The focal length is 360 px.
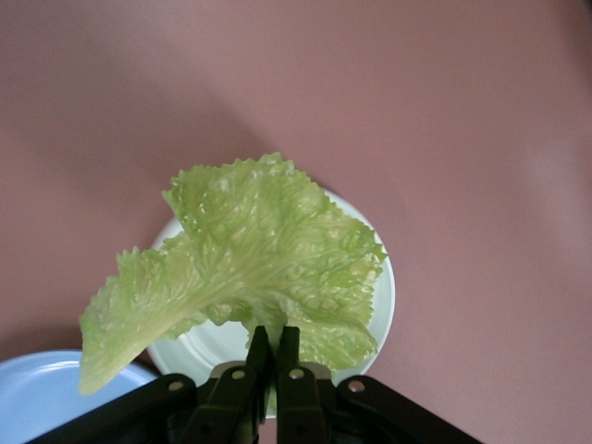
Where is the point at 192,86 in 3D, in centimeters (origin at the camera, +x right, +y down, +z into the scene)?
(-7.8, -10.3, 26.4)

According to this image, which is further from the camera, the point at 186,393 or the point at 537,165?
the point at 537,165

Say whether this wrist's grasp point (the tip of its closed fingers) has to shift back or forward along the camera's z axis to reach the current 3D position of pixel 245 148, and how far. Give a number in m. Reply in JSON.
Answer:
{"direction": "forward", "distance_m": 0.114}

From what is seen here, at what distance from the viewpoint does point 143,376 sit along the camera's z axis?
0.286m

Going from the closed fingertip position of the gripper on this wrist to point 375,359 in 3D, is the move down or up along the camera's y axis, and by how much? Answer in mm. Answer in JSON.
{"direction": "down", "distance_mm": 62}

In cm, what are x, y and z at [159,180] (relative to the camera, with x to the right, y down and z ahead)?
(-10.7, -3.5, 27.4)

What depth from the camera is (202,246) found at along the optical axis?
0.455 feet

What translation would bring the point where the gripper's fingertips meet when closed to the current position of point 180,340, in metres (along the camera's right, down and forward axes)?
(-0.085, 0.030, 0.124)

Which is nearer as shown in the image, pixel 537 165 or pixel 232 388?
pixel 232 388

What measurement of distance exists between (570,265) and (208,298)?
36.5cm

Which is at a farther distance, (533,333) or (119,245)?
(533,333)

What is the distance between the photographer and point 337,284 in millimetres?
153

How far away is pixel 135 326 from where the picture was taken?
5.32 inches

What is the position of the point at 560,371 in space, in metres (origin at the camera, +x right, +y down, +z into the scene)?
(0.272, 0.151, 0.370)

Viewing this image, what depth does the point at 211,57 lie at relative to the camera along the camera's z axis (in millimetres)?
262

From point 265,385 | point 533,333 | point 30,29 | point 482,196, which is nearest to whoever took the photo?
point 265,385

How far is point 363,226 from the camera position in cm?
15.6

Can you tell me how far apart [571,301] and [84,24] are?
0.484 metres

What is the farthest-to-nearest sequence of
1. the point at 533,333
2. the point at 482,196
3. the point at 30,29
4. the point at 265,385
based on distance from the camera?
1. the point at 533,333
2. the point at 482,196
3. the point at 30,29
4. the point at 265,385

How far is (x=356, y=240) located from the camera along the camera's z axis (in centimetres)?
15.4

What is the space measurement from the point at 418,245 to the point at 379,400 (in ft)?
0.761

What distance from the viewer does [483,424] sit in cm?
36.9

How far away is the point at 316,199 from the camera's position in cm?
15.1

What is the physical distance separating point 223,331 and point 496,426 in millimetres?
305

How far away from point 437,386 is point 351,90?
28.9cm

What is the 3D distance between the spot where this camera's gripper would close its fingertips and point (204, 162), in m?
0.169

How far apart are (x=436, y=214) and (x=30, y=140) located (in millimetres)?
322
